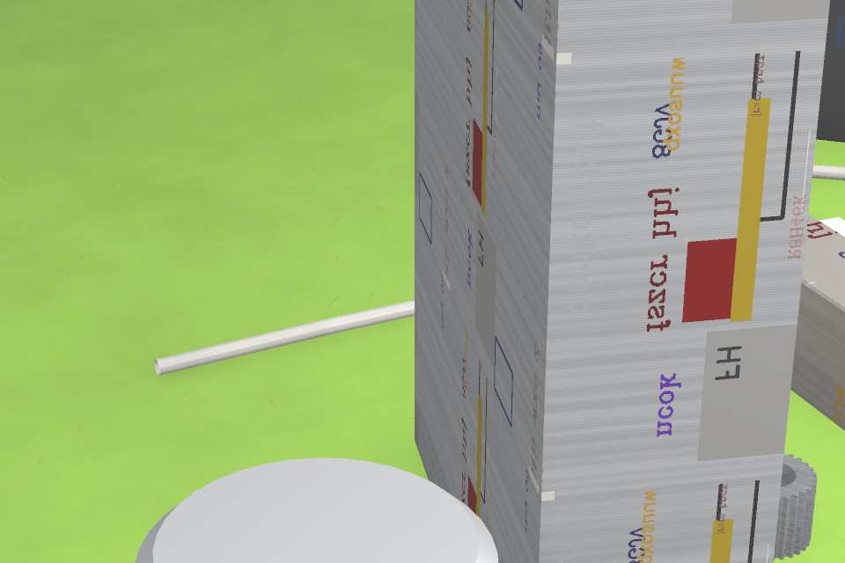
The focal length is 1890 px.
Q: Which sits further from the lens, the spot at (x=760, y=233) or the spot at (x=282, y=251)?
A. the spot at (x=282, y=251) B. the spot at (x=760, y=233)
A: A. the spot at (x=282, y=251)
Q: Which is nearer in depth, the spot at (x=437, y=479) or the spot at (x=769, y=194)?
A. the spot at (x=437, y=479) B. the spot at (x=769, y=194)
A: B. the spot at (x=769, y=194)
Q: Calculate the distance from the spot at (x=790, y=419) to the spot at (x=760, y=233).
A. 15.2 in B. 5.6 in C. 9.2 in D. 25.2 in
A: C. 9.2 in
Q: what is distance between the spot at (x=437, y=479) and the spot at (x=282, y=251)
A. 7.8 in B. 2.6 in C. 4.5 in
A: A. 7.8 in
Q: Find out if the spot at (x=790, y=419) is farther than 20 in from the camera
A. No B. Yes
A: B. Yes
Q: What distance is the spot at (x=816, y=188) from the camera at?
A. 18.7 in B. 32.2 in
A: B. 32.2 in
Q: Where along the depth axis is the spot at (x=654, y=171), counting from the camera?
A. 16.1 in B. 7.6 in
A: A. 16.1 in
